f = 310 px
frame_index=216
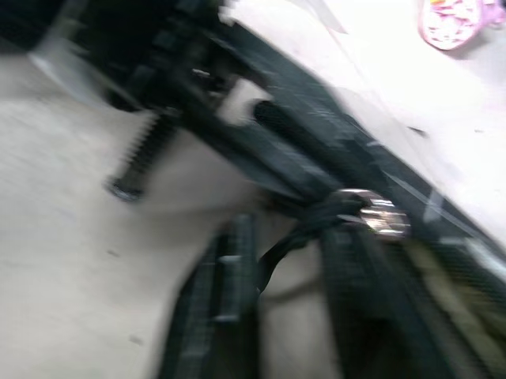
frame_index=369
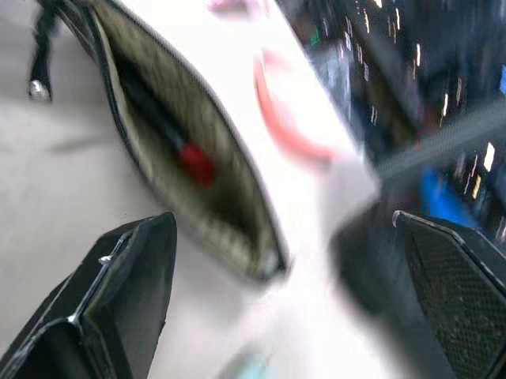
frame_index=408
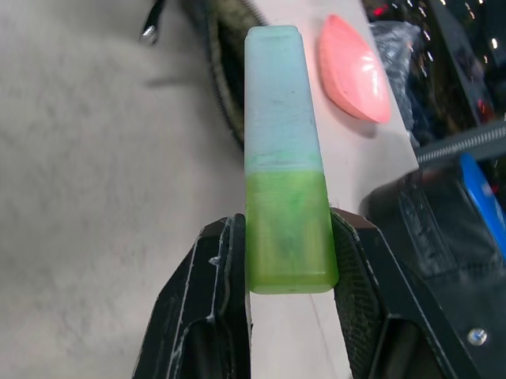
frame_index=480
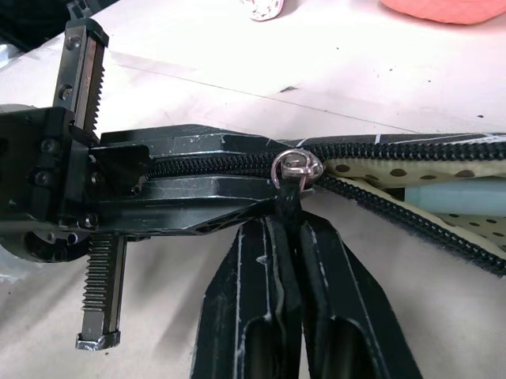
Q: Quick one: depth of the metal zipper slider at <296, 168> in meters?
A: 0.086 metres
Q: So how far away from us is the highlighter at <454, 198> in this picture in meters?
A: 0.088 metres
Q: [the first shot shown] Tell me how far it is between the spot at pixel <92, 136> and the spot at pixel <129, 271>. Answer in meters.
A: 0.065 metres
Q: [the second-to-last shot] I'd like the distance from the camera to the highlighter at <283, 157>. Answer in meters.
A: 0.100 metres
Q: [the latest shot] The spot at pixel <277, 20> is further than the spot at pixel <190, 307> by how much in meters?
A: 0.181 metres
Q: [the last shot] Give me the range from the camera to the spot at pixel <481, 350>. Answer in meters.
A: 0.115 metres
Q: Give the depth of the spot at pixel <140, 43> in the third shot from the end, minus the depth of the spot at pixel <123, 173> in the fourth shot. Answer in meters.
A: 0.049 metres
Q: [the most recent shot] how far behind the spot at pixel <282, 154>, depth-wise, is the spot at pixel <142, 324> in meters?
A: 0.065 metres
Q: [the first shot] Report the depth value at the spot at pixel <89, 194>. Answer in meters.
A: 0.125 metres
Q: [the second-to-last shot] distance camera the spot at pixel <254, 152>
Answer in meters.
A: 0.103 metres
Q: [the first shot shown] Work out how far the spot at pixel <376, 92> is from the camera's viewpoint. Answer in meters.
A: 0.222 metres
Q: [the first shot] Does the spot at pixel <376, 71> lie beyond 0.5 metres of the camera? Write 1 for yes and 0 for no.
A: 0
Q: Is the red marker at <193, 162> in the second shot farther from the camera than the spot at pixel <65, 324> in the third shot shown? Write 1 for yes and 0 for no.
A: 1
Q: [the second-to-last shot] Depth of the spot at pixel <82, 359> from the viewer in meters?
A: 0.151 metres
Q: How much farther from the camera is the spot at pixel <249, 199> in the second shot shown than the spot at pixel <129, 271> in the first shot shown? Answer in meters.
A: 0.059 metres
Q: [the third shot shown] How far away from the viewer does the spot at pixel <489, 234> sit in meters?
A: 0.274 metres
